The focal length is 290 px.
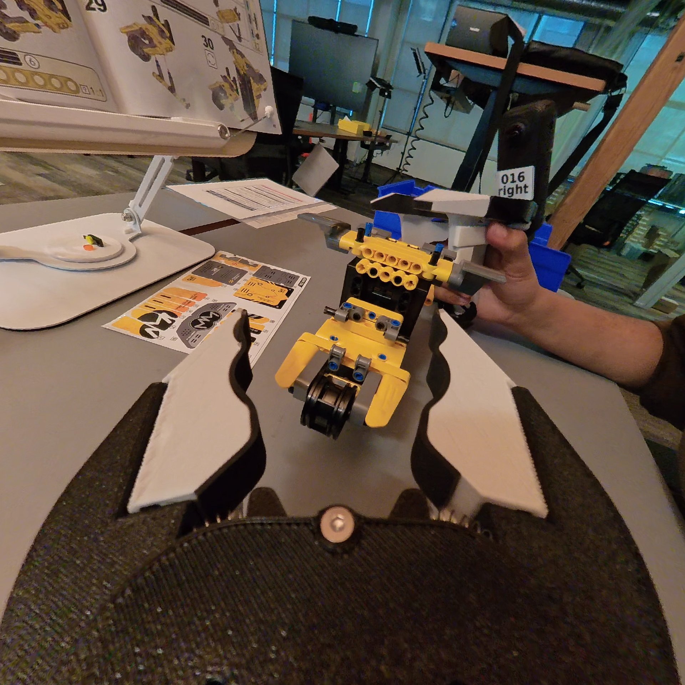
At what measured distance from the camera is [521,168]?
279mm

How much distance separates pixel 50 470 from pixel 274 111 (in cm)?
39.2

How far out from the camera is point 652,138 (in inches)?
168.24

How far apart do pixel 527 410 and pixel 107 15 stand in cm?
34.0

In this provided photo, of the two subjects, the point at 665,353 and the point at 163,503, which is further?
the point at 665,353

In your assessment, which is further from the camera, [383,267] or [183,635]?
[383,267]

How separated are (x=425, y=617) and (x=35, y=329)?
0.31 m

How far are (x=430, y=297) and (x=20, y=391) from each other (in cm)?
29.9

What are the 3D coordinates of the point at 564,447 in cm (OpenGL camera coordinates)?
(5.5, -2.6, -7.1)

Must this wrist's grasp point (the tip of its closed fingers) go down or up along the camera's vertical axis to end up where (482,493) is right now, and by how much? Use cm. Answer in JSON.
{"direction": "down", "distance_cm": 4.6}

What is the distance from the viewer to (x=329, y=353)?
163 mm

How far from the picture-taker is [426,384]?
0.907 ft

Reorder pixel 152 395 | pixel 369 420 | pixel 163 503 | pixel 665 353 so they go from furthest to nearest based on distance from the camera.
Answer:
pixel 665 353
pixel 369 420
pixel 152 395
pixel 163 503

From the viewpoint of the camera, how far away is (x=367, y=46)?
417.7 cm

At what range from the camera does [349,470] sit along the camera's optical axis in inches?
7.61

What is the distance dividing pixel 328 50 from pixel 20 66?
5.98 m

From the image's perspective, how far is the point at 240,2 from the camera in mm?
277

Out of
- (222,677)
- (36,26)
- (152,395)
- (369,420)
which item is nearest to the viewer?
(222,677)

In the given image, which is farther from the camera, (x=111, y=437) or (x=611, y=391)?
(x=611, y=391)

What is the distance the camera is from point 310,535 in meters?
0.05

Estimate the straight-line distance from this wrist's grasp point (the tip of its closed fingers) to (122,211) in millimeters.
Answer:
446

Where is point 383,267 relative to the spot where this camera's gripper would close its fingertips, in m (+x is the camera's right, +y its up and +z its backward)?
(0.026, 0.034, -0.031)

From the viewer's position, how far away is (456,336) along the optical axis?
112 mm

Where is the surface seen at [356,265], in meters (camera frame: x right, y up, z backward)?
(0.009, 0.049, -0.183)

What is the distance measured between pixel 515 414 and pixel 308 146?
3292mm

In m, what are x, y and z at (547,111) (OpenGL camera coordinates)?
(0.178, 0.200, -0.249)

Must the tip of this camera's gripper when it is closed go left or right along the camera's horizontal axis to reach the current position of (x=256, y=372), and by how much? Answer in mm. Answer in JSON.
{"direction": "left", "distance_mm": 72}
